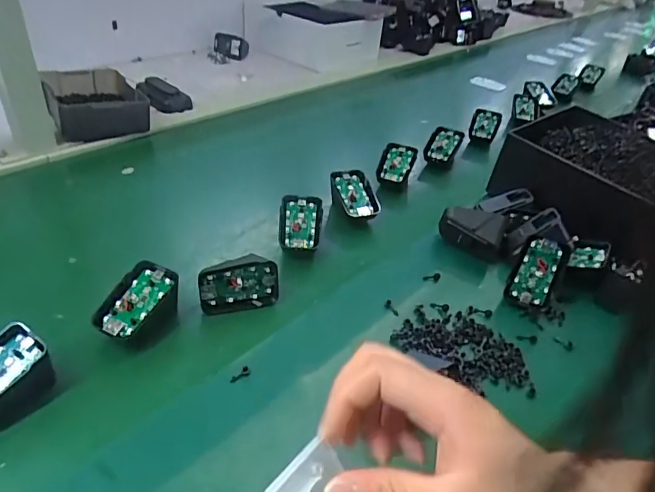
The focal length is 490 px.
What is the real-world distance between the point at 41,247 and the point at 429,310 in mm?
481

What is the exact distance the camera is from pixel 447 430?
0.210 meters

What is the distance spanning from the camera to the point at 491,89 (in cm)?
107.5

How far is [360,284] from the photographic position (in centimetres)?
49.2

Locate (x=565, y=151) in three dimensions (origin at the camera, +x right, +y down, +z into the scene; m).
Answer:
(0.290, -0.116, 0.601)

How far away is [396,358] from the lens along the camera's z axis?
241 millimetres

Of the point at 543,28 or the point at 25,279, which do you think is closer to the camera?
the point at 25,279

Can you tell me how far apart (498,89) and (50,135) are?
0.880 metres

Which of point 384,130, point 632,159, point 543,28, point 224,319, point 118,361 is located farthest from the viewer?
point 543,28

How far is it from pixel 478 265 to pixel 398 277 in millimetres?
90

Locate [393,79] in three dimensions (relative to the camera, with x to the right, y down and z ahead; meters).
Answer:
(0.136, -0.339, 1.006)

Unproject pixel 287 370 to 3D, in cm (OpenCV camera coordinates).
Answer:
(-3.3, 10.3, 40.6)

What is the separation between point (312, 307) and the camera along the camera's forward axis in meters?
0.455

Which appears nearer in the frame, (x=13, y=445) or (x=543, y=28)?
(x=13, y=445)

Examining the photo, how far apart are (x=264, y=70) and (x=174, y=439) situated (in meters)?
0.839

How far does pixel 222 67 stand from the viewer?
937 mm

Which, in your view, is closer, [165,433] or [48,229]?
[165,433]

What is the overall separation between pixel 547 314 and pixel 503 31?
1.174 m

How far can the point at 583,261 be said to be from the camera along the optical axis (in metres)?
0.502

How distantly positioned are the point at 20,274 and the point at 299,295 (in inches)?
15.36

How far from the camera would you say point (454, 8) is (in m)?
1.274

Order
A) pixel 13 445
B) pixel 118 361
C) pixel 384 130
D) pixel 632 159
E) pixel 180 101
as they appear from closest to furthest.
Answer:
1. pixel 13 445
2. pixel 118 361
3. pixel 632 159
4. pixel 180 101
5. pixel 384 130

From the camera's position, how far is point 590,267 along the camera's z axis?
49.7cm
